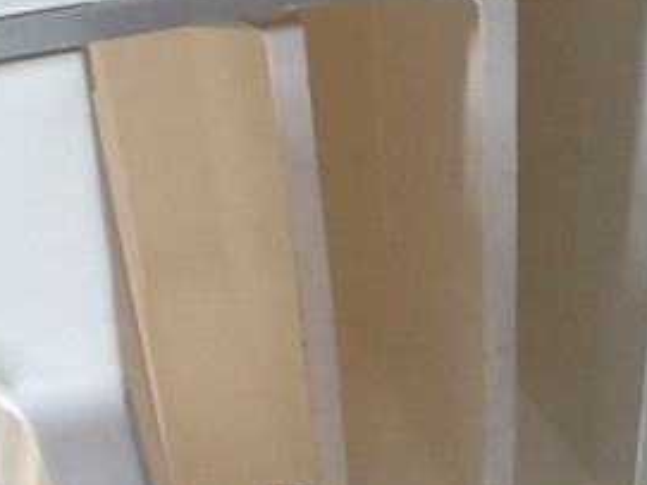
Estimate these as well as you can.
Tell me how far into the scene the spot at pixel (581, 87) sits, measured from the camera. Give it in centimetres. Maybe 33.4 cm.
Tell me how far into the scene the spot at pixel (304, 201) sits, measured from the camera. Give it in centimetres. Maybe 30.0 cm.
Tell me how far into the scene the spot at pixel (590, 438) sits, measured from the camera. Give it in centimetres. Maybe 41.3 cm.
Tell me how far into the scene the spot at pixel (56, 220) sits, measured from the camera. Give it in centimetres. Maybe 16.0 cm.
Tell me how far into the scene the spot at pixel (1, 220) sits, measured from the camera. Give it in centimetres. Maybe 16.2 cm.
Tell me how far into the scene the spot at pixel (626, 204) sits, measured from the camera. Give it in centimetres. Maybe 35.7 cm.
